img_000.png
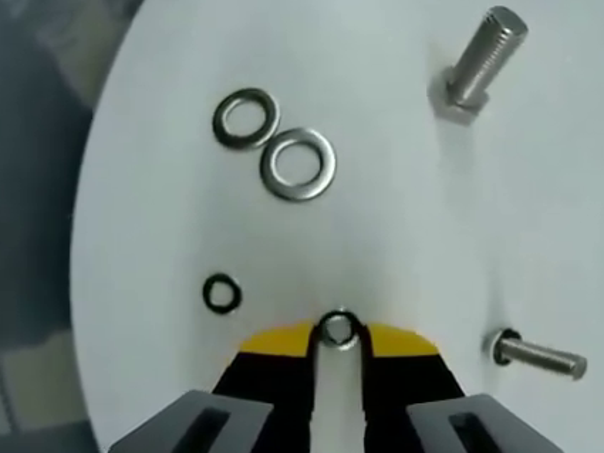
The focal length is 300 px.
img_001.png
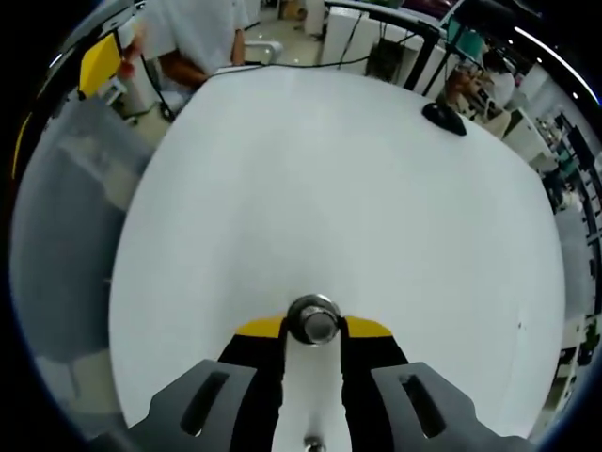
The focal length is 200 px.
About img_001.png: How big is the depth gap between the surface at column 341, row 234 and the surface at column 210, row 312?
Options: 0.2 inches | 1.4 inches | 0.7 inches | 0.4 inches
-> 1.4 inches
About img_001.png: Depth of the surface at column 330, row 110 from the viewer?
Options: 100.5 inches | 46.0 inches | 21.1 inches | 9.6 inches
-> 9.6 inches
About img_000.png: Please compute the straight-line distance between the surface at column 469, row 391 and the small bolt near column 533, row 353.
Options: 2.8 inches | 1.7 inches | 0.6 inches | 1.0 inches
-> 1.7 inches
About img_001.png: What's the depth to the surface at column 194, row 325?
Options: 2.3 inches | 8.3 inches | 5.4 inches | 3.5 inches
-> 5.4 inches
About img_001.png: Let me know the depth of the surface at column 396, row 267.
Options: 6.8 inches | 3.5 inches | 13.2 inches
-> 6.8 inches
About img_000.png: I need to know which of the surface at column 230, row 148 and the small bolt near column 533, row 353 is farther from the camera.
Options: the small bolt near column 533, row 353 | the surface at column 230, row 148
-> the surface at column 230, row 148
